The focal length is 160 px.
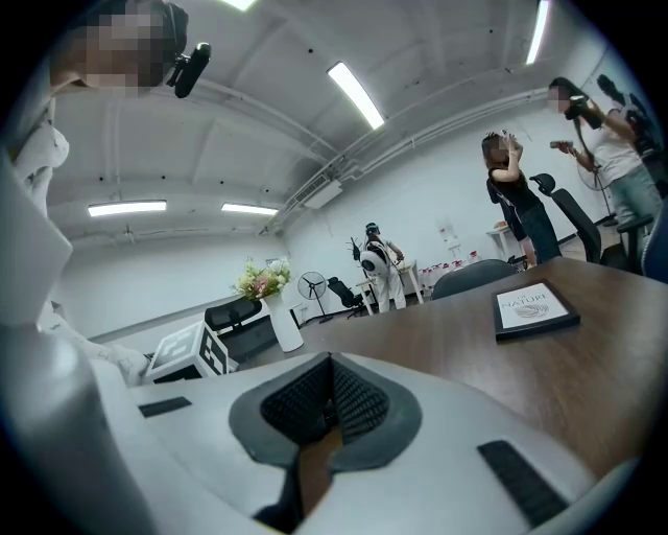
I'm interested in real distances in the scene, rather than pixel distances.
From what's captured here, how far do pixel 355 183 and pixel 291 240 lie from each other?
7.948 feet

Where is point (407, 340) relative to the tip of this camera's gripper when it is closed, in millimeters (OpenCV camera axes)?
(184, 107, 238)

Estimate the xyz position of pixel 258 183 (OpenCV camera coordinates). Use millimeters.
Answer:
(-1535, -1823, 2745)

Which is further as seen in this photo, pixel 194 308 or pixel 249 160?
pixel 194 308

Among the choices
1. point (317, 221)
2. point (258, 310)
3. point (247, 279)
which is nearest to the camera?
point (247, 279)

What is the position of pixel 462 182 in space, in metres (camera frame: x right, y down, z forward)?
(2.269, -1.614, 2.092)

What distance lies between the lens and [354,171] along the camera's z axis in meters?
2.82

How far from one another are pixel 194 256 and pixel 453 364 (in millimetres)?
3999

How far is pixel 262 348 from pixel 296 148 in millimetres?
2857

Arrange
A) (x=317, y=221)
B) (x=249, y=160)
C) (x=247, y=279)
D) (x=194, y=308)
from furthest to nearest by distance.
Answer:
(x=317, y=221) → (x=194, y=308) → (x=249, y=160) → (x=247, y=279)

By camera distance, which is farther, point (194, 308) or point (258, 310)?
point (194, 308)

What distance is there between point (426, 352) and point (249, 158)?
321.4 centimetres

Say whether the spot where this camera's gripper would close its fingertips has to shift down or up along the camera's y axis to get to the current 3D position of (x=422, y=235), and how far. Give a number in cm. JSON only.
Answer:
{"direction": "up", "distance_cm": 76.5}

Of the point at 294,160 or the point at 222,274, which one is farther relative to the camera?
the point at 222,274

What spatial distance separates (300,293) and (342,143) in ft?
12.09

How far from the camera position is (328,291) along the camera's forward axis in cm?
402.9

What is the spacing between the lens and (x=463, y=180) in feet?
6.79

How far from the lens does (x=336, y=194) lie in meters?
3.35

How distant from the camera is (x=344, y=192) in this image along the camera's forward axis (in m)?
3.41

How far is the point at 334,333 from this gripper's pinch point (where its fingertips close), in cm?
53.1

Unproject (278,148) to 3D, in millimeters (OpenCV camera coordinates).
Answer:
(-954, -2118, 2180)

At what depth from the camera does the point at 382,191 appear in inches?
115.84

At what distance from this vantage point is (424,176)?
243.9cm

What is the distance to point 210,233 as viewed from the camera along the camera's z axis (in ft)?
9.81

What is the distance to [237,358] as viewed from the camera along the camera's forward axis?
728 millimetres

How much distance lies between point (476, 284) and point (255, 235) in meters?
4.57

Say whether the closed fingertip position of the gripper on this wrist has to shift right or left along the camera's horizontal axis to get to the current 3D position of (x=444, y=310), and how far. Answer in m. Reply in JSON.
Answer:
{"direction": "right", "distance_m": 0.323}
